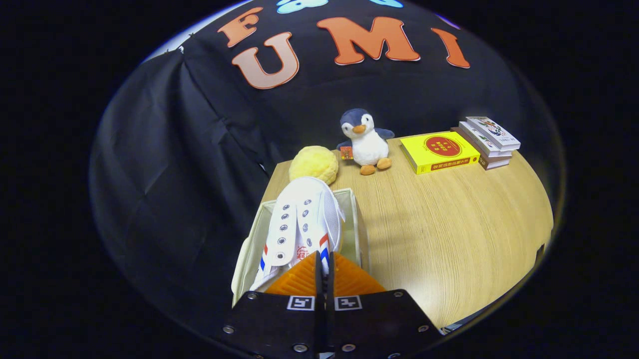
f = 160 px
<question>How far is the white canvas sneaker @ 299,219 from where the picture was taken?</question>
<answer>17.2 centimeters.</answer>
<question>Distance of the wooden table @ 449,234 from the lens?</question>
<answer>28.2 centimeters.</answer>
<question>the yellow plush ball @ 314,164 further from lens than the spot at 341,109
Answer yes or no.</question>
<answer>No.</answer>
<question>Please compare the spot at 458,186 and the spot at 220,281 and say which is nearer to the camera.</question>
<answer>The spot at 458,186.</answer>
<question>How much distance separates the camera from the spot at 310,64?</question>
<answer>48.9 centimeters.</answer>
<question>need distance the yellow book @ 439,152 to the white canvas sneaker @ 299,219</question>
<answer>50.6 centimeters.</answer>
